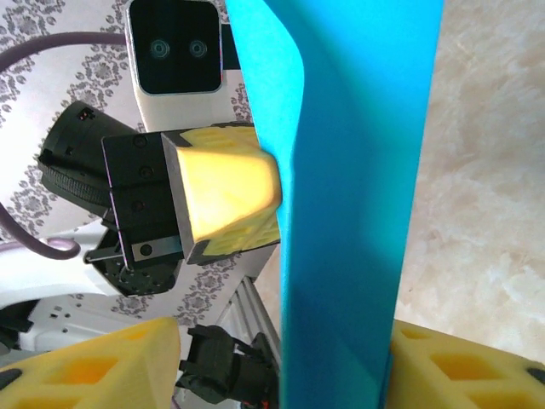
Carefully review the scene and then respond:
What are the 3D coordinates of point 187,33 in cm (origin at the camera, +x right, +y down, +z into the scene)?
(-4.1, -8.4, 16.0)

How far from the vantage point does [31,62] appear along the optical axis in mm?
600

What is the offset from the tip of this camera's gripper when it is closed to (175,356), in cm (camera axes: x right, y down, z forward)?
(-2.7, 0.6, -0.2)

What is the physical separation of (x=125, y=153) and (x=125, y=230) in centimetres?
3.7

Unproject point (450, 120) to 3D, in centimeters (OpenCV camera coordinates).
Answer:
(24.3, -12.0, 45.5)

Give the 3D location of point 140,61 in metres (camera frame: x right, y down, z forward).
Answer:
(-0.062, -0.068, 0.155)

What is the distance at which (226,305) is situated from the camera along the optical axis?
2.677 feet

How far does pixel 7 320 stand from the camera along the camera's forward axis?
1.196ft

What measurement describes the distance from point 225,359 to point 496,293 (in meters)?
0.340

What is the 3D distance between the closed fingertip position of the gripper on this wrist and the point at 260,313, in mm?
584

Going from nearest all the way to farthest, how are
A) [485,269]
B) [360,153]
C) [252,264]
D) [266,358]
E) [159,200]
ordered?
[360,153] < [159,200] < [485,269] < [266,358] < [252,264]

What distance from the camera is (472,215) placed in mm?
355

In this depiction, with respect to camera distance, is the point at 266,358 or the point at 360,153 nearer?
the point at 360,153

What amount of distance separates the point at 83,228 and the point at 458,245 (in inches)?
14.89

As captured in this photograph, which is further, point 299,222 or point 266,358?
point 266,358

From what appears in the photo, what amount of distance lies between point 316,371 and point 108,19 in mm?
730

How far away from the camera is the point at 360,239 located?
2.79 inches

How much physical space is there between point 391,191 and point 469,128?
1.391ft

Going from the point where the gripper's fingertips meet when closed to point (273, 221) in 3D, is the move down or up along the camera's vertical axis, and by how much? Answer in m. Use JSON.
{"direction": "up", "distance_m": 0.031}

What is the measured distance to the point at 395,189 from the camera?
0.228ft

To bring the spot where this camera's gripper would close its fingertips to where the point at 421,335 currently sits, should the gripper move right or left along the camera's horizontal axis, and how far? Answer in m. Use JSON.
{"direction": "right", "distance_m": 0.035}

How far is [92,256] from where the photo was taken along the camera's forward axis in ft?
0.913

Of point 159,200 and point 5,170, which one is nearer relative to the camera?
point 159,200

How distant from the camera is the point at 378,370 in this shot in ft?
0.240

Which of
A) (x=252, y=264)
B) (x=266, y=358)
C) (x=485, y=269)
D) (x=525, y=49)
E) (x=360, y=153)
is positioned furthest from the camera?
(x=252, y=264)

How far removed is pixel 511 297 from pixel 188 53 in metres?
0.313

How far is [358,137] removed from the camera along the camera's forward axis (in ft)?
0.231
